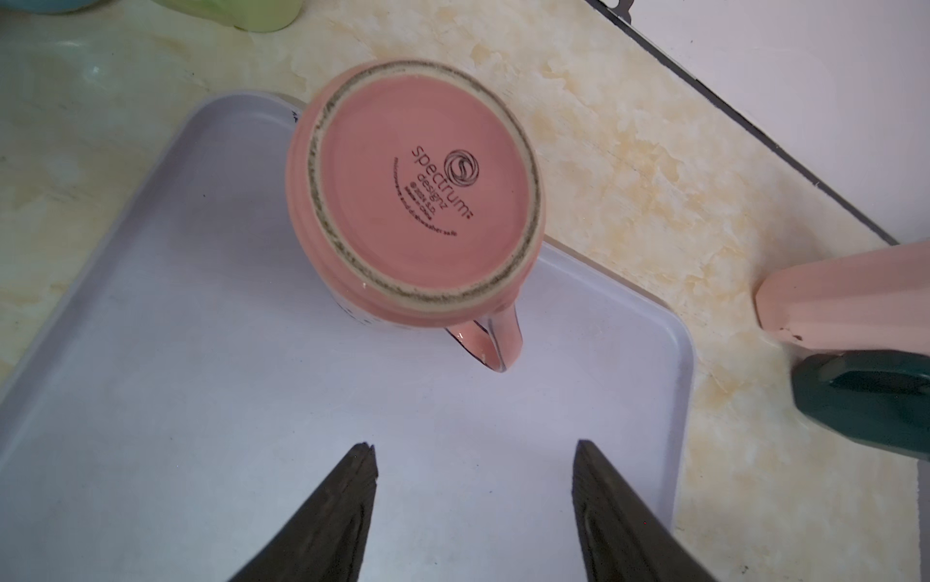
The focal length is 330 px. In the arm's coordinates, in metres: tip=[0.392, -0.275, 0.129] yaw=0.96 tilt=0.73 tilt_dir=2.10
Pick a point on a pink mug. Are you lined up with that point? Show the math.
Pink mug: at (417, 187)
Where the gripper would land, going straight down: (406, 402)
Gap right in the picture ≈ -0.018 m, ignoring height (the point only appears right of the landing spot because of the viewpoint)
Gap up in the picture ≈ 0.075 m
Picture right, in the arm's axes = (cos(yaw), sin(yaw)) = (cos(0.96), sin(0.96)) = (0.574, 0.819)
Picture up, in the arm's axes = (-sin(yaw), cos(yaw)) = (-0.819, 0.574)
Move = gap right · picture right + gap up · picture up = -0.018 · (0.574, 0.819) + 0.075 · (-0.819, 0.574) = (-0.072, 0.028) m
New position = tip + move = (0.392, -0.275) + (-0.072, 0.028) = (0.320, -0.247) m
Length of the move = √((-0.072)² + 0.028²) = 0.077 m
Lined up (within 0.02 m)? 0.077 ≥ 0.02, so no
